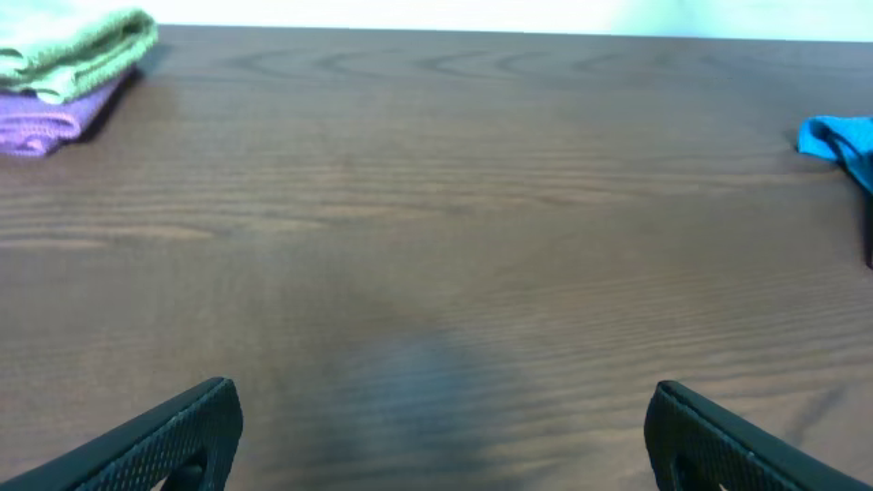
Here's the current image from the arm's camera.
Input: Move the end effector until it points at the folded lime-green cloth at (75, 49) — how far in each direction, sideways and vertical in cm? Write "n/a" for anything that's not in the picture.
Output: Left by 27.9 centimetres, up by 6.0 centimetres
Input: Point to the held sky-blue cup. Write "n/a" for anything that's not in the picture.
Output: n/a
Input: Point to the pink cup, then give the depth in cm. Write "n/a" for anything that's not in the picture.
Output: n/a
